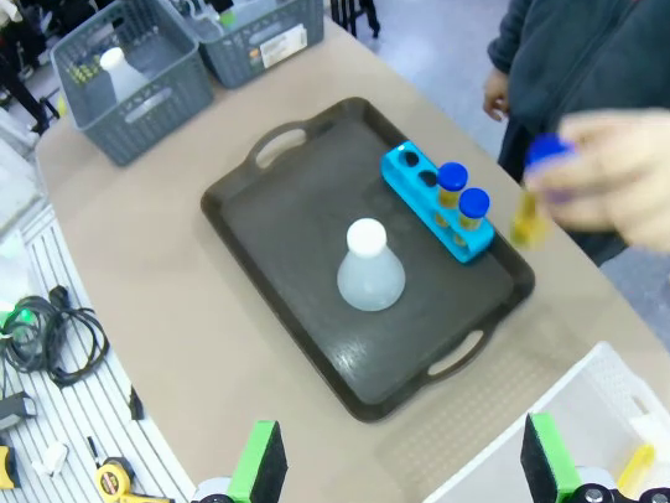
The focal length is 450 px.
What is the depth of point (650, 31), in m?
0.392
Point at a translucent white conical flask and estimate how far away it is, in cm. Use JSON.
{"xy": [369, 279], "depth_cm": 50.0}
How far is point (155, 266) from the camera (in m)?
0.576
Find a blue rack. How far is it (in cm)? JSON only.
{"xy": [409, 172], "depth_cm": 55.2}
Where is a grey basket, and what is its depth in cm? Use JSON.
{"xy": [141, 25], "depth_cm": 67.0}
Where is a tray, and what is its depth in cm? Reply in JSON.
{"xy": [281, 216], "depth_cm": 59.4}
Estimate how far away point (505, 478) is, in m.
0.510
